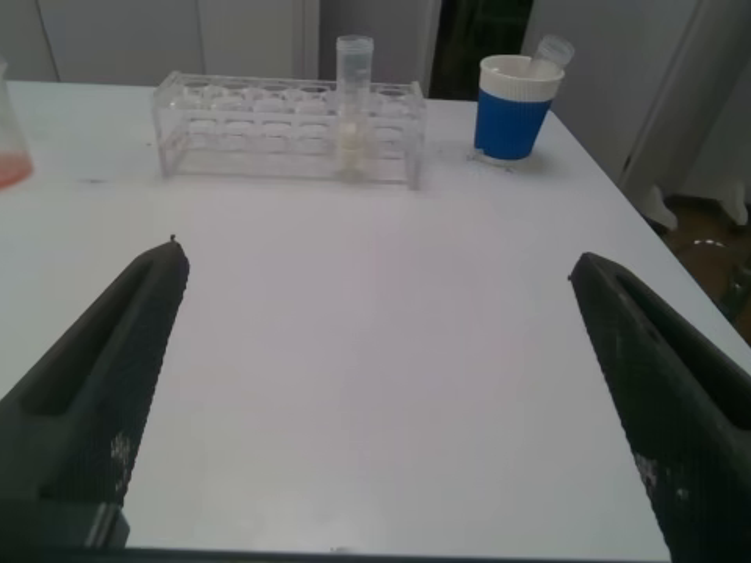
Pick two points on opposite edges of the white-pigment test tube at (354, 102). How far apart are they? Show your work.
Real size: about 12.2 cm
Endpoints: (353, 180), (355, 36)
Size in pixels = sqrt((355 - 353)^2 + (180 - 36)^2) = 144 px
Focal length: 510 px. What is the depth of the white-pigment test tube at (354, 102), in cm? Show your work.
Depth = focal length * real size / size in pixels = 510 * 12.2 / 144 = 43.2 cm
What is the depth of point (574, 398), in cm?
28.5
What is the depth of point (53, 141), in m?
0.52
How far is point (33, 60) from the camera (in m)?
1.32
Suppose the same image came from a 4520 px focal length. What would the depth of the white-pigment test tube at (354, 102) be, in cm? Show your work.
Depth = focal length * real size / size in pixels = 4520 * 12.2 / 144 = 382.9 cm
